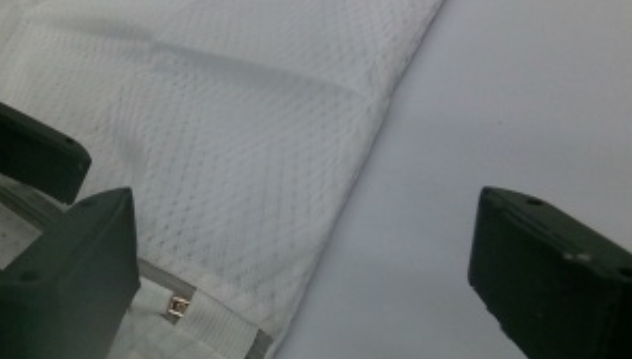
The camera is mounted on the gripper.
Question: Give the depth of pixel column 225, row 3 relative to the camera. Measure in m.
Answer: 0.290 m

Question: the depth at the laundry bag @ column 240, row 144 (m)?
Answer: 0.220 m

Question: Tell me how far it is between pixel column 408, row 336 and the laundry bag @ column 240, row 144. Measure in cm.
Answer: 11.4 cm

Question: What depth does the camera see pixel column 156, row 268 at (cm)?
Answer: 18.2 cm

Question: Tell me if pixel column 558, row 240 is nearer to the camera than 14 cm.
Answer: Yes

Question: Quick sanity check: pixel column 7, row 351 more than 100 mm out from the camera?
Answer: No

